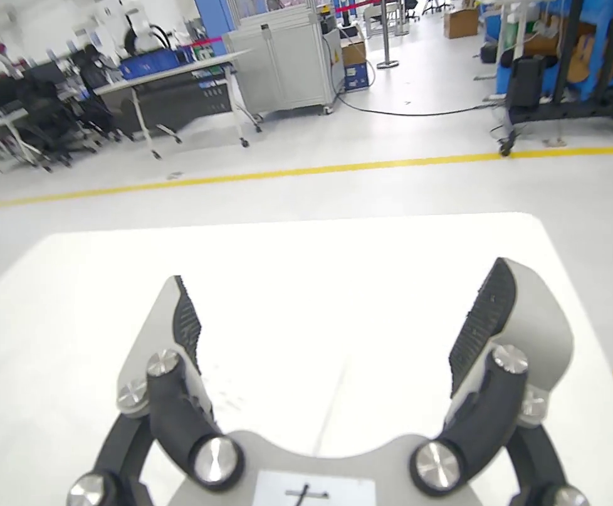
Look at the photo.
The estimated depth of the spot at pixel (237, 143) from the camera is 3.0 m.
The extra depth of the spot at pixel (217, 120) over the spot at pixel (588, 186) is 2.3 m.
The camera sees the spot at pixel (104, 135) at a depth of 4.5 m.
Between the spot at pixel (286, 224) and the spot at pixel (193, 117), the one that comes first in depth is the spot at pixel (286, 224).
